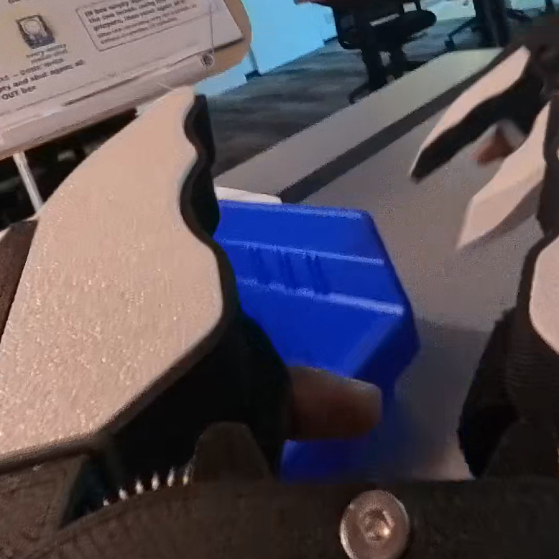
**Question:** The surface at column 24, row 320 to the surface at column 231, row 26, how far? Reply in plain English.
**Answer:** Close to 21.4 inches.

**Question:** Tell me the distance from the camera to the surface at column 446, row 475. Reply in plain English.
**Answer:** I'd estimate 10.9 inches.

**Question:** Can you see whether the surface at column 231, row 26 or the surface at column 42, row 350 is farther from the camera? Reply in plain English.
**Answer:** Looks like the surface at column 231, row 26.

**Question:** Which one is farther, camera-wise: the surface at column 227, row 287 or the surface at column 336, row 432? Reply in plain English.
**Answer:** The surface at column 336, row 432 is more distant.

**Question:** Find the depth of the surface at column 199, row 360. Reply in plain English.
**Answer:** 3.0 inches, roughly.

